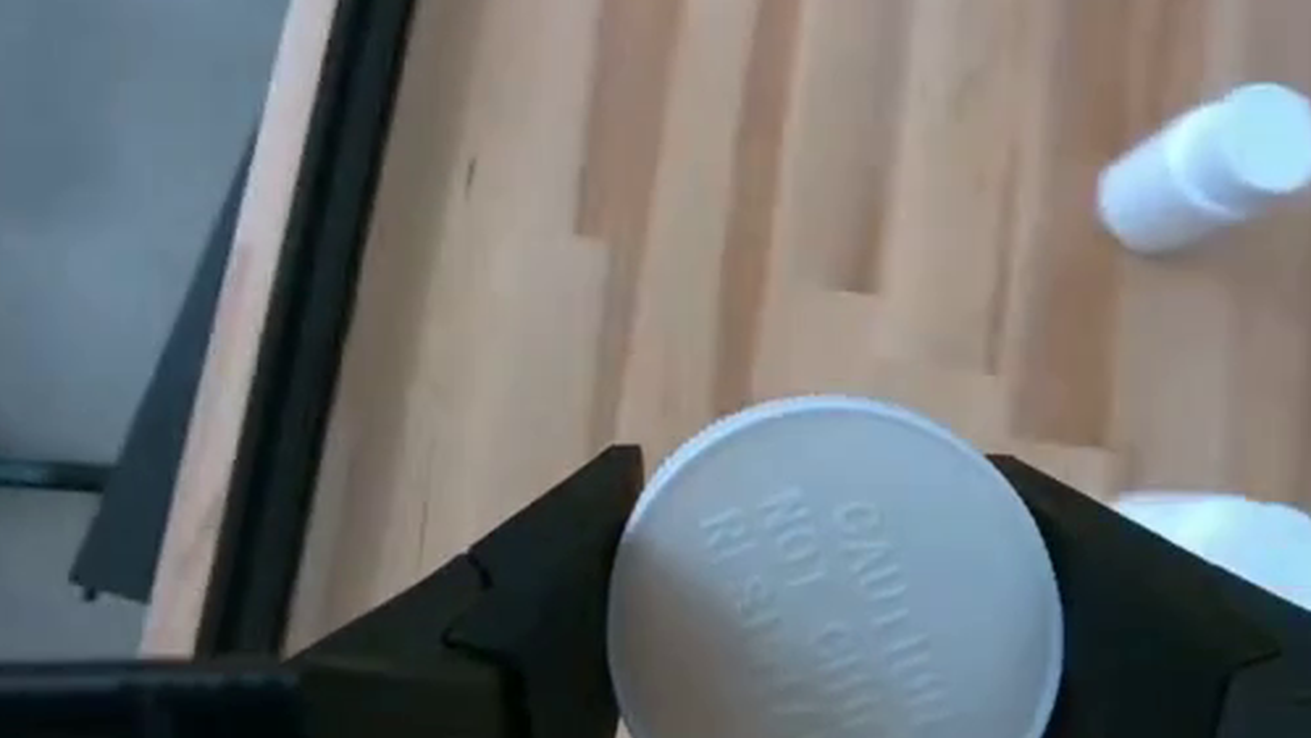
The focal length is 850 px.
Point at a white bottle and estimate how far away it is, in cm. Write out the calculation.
Location: (1241, 151)
Opposite edges: (1185, 116), (1238, 221)
Span in pixels = sqrt((1238 - 1185)^2 + (221 - 116)^2) = 118 px
Real span ≈ 3.8 cm
Distance from the camera = focal length * real span / span in pixels = 850 * 3.8 / 118 = 27.4 cm
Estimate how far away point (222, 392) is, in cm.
27.3
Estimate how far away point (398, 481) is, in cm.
28.5
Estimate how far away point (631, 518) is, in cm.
8.3
